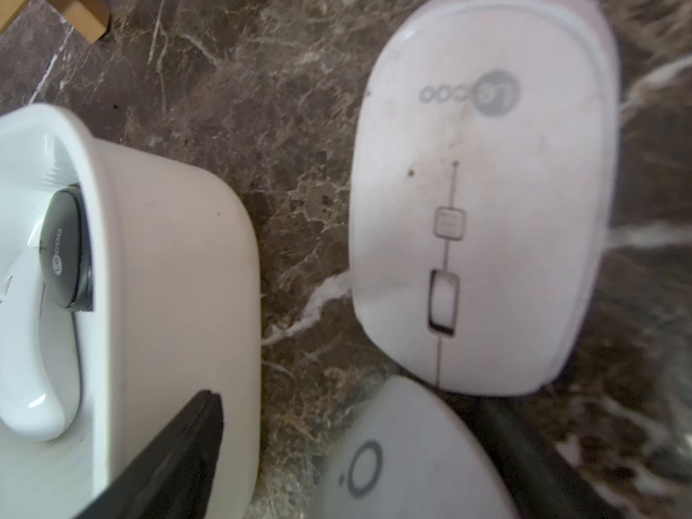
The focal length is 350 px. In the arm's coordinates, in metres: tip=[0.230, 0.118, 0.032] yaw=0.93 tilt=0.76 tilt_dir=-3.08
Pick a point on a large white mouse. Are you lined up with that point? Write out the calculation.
Large white mouse: at (481, 182)
Going straight down, the gripper lands at: (381, 383)
Gap right in the image: about 0.039 m
Gap up in the image: about 0.055 m
Image right, in the arm's axes = (cos(yaw), sin(yaw)) = (cos(0.93), sin(0.93)) = (0.598, 0.802)
Image up, in the arm's axes = (-sin(yaw), cos(yaw)) = (-0.802, 0.598)
Move = gap right * image right + gap up * image up = 0.039 * (0.598, 0.802) + 0.055 * (-0.802, 0.598) = (-0.021, 0.064) m
Goal = tip + move = (0.230, 0.118) + (-0.021, 0.064) = (0.209, 0.182) m
Distance to move = sqrt((-0.021)^2 + 0.064^2) = 0.067 m
Lined up (within 0.02 m)? 0.067 >= 0.02, so no
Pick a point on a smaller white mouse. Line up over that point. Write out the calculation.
Smaller white mouse: at (30, 338)
Going straight down, the gripper lands at: (381, 383)
Gap right in the image: about -0.196 m
Gap up in the image: about -0.005 m, after correcting for the viewing angle (in raw pixels, the point is above the landing spot)
Image right, in the arm's axes = (cos(yaw), sin(yaw)) = (cos(0.93), sin(0.93)) = (0.598, 0.802)
Image up, in the arm's axes = (-sin(yaw), cos(yaw)) = (-0.802, 0.598)
Move = gap right * image right + gap up * image up = -0.196 * (0.598, 0.802) + (-0.005) * (-0.802, 0.598) = (-0.113, -0.160) m
Goal = tip + move = (0.230, 0.118) + (-0.113, -0.160) = (0.117, -0.042) m
Distance to move = sqrt((-0.113)^2 + (-0.160)^2) = 0.196 m
Already lined up (within 0.02 m)? 0.196 >= 0.02, so no
